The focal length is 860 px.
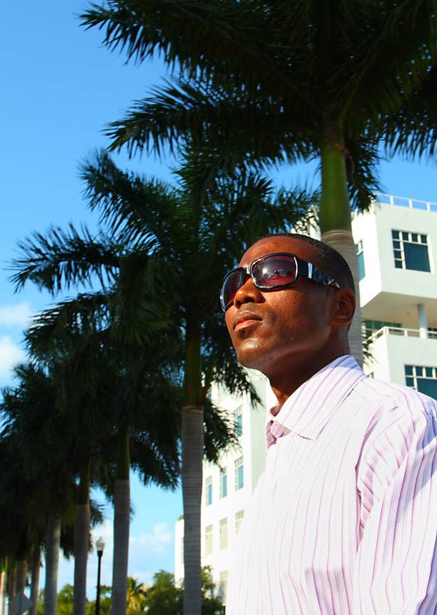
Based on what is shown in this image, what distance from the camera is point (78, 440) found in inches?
1141

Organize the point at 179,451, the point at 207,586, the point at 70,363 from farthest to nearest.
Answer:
the point at 207,586 → the point at 179,451 → the point at 70,363

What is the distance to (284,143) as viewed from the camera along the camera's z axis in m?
12.4

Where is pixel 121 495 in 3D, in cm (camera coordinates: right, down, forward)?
(-276, 531, 2490)

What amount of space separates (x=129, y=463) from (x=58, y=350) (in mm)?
9125

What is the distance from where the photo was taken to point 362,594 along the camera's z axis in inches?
54.2

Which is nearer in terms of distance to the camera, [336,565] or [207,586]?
[336,565]

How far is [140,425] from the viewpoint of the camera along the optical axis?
25124 mm

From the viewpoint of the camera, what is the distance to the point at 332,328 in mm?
2045

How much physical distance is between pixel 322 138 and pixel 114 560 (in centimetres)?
1594

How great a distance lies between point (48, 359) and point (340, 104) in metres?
10.8

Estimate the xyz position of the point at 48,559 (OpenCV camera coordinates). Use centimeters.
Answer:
(-673, 995, 3495)

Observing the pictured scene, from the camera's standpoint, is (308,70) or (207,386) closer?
(308,70)

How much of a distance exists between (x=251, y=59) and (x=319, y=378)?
402 inches

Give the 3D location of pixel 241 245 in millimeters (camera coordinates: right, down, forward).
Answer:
(431, -1173, 16124)

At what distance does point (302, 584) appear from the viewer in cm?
145

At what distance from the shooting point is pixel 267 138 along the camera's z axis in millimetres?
12230

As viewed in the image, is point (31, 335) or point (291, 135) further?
point (31, 335)

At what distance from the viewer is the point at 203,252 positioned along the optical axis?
55.7 ft

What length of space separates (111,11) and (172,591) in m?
54.0

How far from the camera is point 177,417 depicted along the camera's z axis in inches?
997

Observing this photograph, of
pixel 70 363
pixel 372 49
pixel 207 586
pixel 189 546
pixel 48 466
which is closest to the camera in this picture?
pixel 372 49

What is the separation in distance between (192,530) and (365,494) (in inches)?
599
